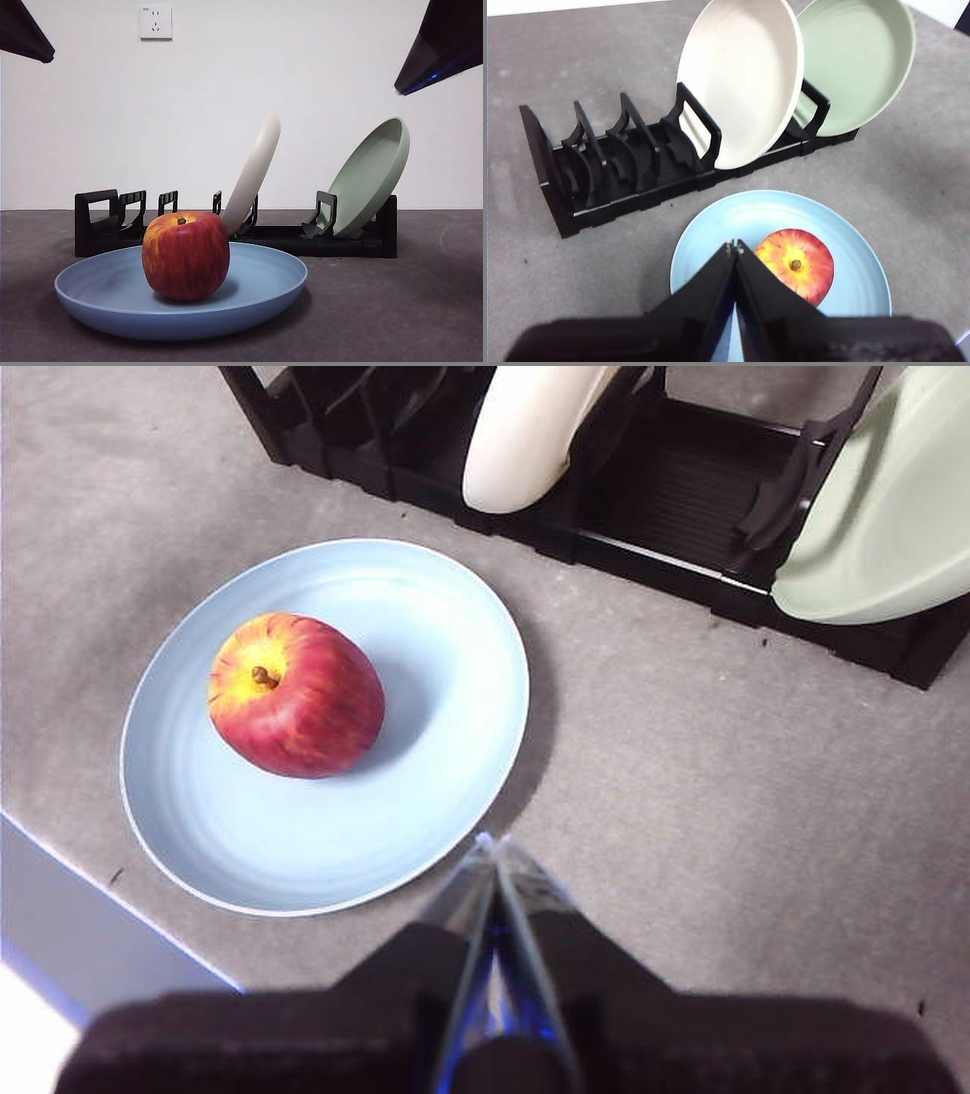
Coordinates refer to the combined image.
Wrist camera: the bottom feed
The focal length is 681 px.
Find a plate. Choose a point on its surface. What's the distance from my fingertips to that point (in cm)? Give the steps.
Where the fingertips would meet: at (496, 860), depth ≈ 13.4 cm
Plate: at (439, 700), depth ≈ 34.0 cm
Forward = object depth - fingertip depth = 34.0 - 13.4 = 20.6 cm
Right of the fingertips ≈ -2.9 cm
Down from the fingertips ≈ -4.0 cm
Straight-line distance = sqrt(forward^2 + right^2 + down^2) = sqrt(20.6^2 + (-2.9)^2 + (-4.0)^2) = 21.2 cm
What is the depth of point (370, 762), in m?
0.33
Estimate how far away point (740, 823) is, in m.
0.29
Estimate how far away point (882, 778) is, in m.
0.29
